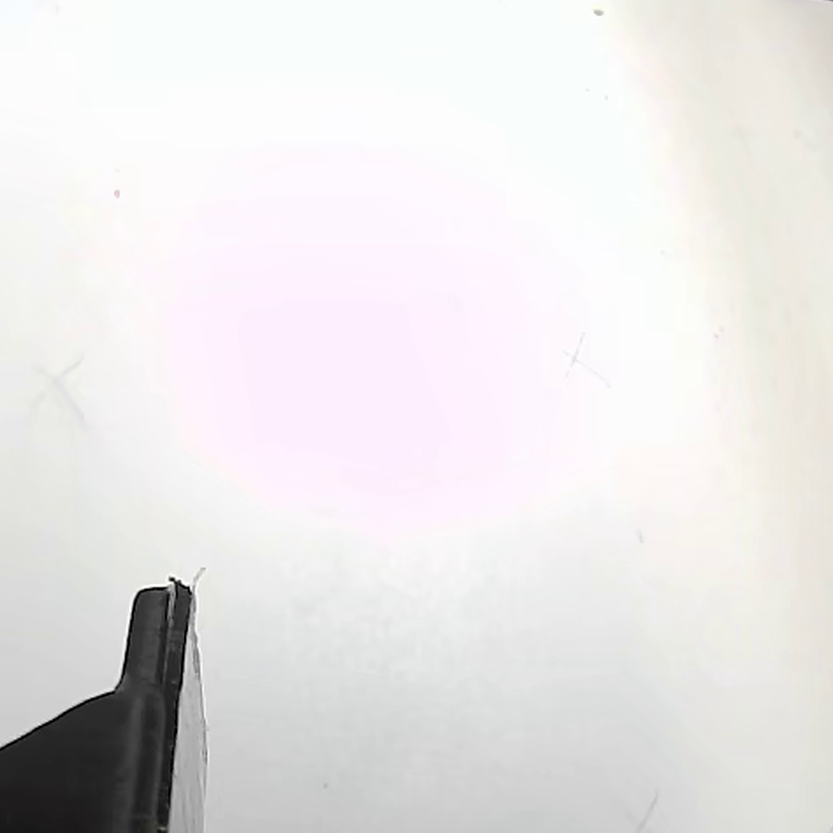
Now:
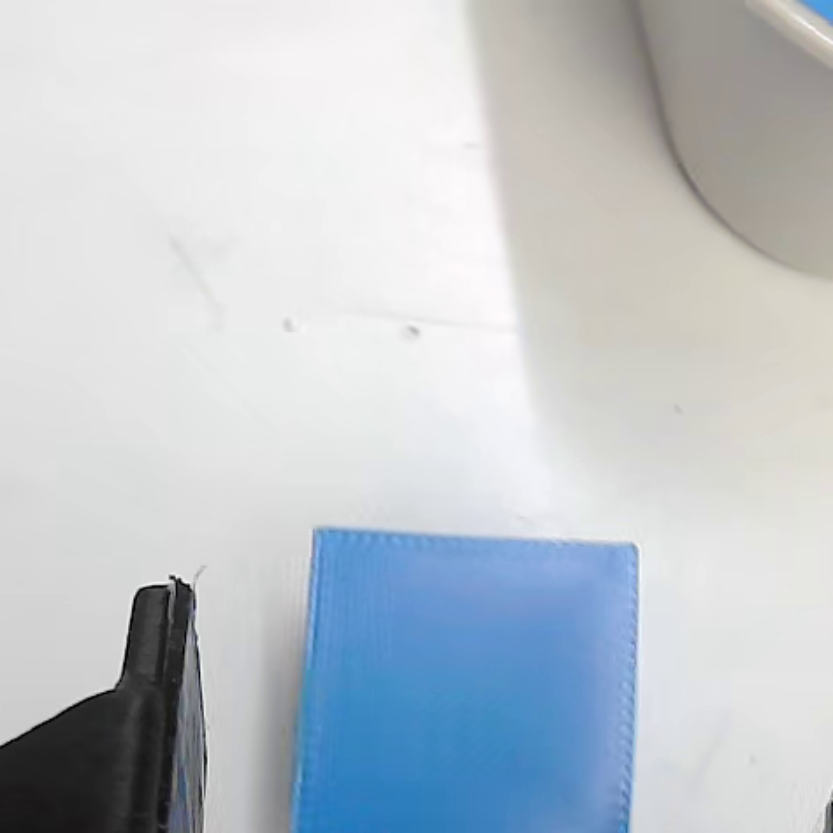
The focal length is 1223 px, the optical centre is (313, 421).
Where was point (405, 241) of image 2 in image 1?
out of view
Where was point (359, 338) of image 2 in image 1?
out of view
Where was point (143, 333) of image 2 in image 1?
out of view
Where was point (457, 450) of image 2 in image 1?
out of view
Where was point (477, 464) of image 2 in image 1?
out of view
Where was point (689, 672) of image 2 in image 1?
out of view
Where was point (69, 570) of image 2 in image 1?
out of view
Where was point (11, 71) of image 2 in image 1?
out of view
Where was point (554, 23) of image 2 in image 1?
out of view
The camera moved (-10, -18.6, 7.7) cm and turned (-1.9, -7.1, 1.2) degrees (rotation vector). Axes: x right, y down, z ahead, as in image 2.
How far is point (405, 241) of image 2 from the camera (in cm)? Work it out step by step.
Match in image 1: out of view, so can't triangulate
Depth ≈ 24.8 cm
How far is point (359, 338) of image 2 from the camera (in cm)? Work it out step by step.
Match in image 1: out of view, so can't triangulate
Depth ≈ 24.0 cm
